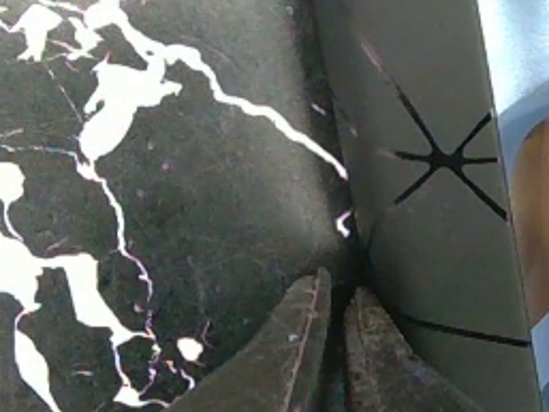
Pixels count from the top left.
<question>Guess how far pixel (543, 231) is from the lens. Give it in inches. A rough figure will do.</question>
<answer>5in or so.</answer>
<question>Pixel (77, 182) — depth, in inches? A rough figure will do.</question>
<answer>It's about 6in away.</answer>
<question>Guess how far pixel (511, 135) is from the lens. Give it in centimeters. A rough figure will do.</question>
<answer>Somewhere near 11cm.</answer>
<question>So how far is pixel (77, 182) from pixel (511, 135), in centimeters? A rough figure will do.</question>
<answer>7cm or so.</answer>
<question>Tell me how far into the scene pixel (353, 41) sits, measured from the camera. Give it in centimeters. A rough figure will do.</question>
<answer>Roughly 12cm.</answer>
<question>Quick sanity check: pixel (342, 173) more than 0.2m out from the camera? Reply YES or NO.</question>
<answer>NO.</answer>
